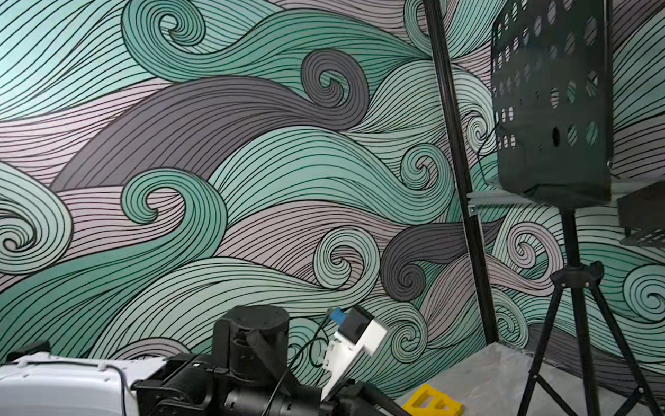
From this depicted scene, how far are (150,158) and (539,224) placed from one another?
830mm

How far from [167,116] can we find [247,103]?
0.150m

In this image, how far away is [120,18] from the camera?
730 millimetres

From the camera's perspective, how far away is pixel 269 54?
2.673 ft

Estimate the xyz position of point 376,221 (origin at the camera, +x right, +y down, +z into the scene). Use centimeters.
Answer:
(11.9, 3.5, 89.5)

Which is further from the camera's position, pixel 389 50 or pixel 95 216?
pixel 389 50

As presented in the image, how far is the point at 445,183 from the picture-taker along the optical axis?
0.962 meters

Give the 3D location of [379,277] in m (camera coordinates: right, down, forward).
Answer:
(0.126, 0.167, 0.895)

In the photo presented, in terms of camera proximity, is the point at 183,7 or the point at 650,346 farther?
the point at 183,7

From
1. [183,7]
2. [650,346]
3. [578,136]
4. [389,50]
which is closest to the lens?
[578,136]

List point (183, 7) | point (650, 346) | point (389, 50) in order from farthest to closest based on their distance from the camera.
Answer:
1. point (389, 50)
2. point (183, 7)
3. point (650, 346)

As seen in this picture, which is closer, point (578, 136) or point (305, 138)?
point (578, 136)

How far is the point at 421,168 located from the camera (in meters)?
0.936

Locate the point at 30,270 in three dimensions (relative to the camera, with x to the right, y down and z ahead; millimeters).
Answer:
(-496, 102, 681)

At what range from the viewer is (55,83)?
69.6 centimetres

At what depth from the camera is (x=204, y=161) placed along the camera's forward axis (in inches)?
30.16

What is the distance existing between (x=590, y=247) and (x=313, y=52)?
737 mm

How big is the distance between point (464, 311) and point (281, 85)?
2.416 feet

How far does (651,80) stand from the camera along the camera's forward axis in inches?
19.87

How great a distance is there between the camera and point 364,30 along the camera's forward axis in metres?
0.885

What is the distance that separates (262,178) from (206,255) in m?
0.185

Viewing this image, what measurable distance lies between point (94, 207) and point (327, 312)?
1.570ft

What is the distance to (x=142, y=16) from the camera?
0.741 metres
